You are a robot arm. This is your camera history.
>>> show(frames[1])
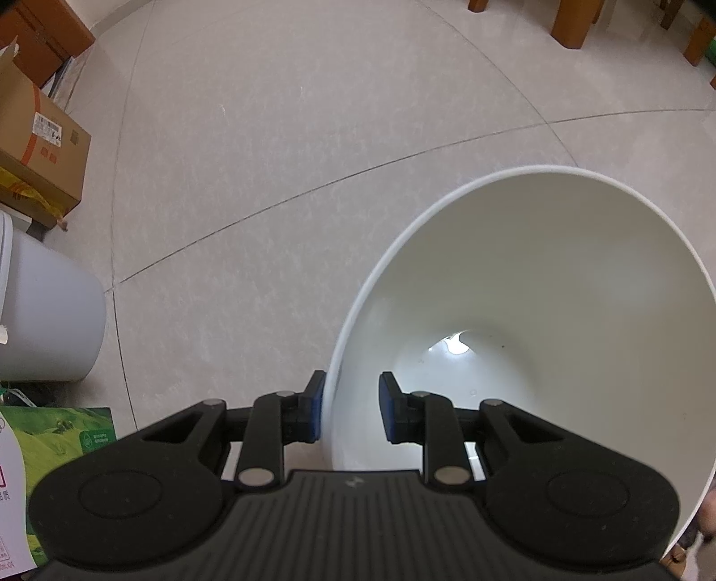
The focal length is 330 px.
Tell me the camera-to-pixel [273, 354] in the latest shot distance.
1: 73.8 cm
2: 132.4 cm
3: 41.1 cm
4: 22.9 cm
3
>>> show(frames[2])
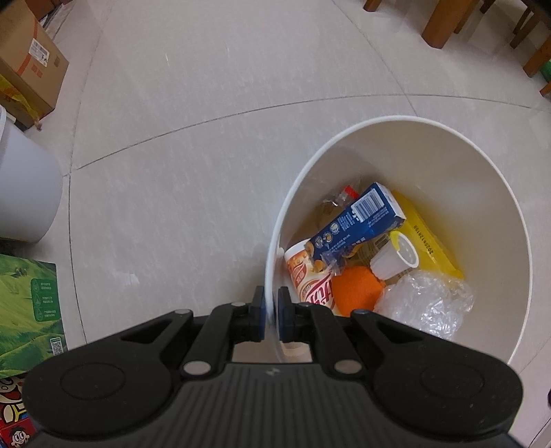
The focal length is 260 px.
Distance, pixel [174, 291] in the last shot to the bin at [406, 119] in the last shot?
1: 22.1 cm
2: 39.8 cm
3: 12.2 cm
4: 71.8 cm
2
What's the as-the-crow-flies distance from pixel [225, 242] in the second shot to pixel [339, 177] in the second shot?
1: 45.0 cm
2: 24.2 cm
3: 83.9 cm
2
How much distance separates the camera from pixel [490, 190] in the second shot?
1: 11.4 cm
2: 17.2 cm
2
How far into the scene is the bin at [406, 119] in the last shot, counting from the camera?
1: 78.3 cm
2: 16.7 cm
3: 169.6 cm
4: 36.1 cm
2
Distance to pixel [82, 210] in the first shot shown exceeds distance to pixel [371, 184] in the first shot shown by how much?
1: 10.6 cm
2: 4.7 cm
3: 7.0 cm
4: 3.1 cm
3
